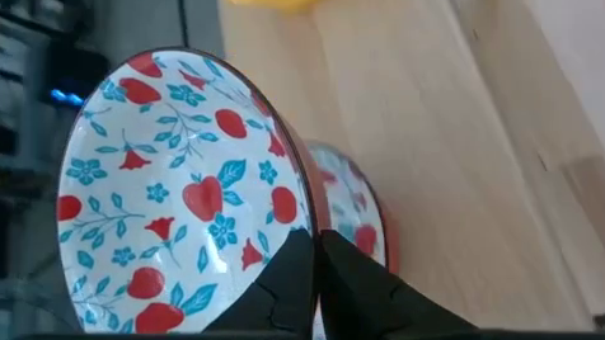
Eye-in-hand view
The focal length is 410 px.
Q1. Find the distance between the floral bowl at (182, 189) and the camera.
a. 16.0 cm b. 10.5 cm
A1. a. 16.0 cm

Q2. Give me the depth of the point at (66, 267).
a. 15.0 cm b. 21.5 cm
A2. a. 15.0 cm

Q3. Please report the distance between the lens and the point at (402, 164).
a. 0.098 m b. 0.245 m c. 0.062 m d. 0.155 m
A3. b. 0.245 m

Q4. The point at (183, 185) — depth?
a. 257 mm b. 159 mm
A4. b. 159 mm

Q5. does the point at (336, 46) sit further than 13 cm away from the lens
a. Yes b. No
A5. a. Yes

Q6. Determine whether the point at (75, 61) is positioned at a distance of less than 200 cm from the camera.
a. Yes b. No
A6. b. No

